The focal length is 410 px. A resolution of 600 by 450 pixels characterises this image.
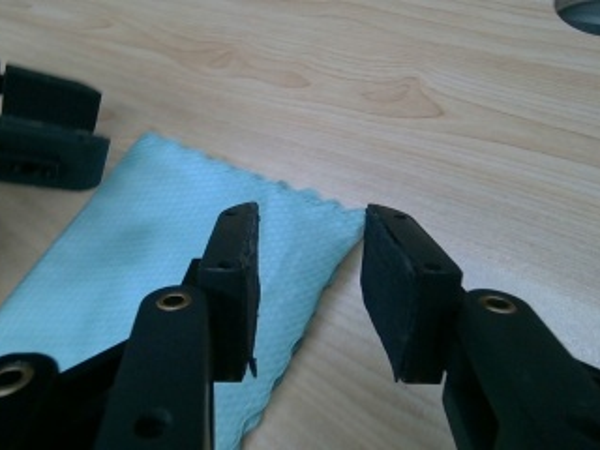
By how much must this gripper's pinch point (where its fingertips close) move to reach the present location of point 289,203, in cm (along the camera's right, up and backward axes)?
(-0.7, 1.6, -6.1)

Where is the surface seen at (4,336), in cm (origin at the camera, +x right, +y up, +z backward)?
(-12.8, -4.8, -16.9)

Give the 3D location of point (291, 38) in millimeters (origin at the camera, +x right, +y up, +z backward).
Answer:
(-5, 104, -227)

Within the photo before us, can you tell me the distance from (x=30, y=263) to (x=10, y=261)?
0.013m

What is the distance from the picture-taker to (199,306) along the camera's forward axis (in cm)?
6.9

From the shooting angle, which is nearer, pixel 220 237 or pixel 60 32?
pixel 220 237

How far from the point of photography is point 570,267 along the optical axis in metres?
0.142

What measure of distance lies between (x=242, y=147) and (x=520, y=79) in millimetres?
128

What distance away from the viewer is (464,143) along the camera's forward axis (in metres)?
0.173

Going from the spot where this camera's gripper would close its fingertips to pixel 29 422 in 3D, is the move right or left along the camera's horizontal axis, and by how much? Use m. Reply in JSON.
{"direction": "left", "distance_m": 0.036}

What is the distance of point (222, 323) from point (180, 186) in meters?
0.128

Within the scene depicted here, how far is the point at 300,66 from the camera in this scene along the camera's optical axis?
0.215m

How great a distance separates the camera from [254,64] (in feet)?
0.732

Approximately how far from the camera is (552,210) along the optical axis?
152 millimetres

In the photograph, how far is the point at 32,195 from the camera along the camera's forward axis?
20.9 centimetres

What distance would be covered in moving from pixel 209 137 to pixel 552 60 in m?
0.161

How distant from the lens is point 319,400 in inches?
5.36

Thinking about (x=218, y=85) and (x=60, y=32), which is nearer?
(x=218, y=85)

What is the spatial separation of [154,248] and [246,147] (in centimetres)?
6.4

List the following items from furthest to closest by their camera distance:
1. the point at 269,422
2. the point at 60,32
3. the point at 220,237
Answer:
1. the point at 60,32
2. the point at 269,422
3. the point at 220,237

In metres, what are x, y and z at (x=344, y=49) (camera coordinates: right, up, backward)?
(0.023, 0.092, -0.215)

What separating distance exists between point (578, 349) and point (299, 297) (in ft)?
0.297

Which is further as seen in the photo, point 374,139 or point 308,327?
point 374,139

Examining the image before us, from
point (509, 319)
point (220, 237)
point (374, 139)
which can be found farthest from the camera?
point (374, 139)

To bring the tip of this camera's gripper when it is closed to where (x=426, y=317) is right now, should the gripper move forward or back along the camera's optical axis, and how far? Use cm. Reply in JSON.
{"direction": "back", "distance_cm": 4.1}

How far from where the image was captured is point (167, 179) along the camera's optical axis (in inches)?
7.62

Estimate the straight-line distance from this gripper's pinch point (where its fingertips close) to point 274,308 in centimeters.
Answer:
5.0
